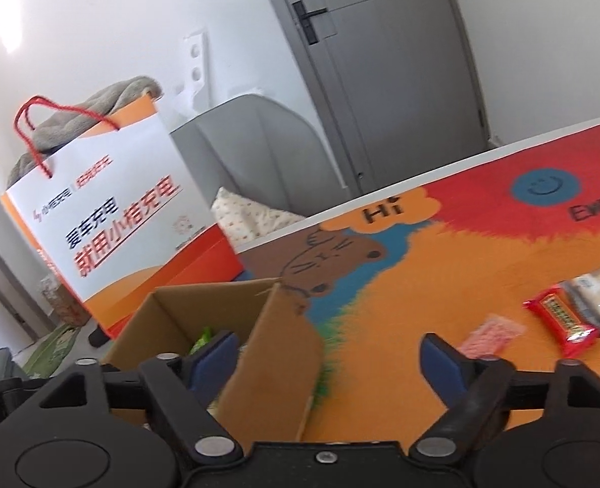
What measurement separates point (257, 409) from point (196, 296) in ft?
0.443

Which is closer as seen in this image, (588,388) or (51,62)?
(588,388)

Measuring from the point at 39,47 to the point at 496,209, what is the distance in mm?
2296

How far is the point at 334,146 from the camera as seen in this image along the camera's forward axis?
75.21 inches

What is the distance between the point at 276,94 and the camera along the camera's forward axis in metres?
1.765

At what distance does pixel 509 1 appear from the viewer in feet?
3.414

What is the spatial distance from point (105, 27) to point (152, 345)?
6.254 ft

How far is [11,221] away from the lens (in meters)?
2.123

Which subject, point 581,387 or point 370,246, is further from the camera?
point 370,246

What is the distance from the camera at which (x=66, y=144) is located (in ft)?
1.128

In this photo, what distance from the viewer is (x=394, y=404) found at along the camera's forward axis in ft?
0.866

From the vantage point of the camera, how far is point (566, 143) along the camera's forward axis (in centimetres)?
44.5

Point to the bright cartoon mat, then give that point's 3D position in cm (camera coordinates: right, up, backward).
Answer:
[462, 268], at (16.1, -2.4, -35.0)

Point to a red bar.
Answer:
(563,318)

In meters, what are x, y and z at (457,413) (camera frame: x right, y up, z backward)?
(0.031, -0.034, -0.065)

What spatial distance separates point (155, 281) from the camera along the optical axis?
0.438 meters

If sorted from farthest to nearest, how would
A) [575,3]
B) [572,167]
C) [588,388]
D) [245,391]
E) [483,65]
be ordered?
1. [483,65]
2. [575,3]
3. [572,167]
4. [245,391]
5. [588,388]

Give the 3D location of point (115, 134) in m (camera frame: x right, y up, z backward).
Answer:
(-0.207, 0.122, -0.375)

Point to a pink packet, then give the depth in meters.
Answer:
[493,334], 0.253 meters

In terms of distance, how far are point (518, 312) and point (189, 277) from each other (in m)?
0.377
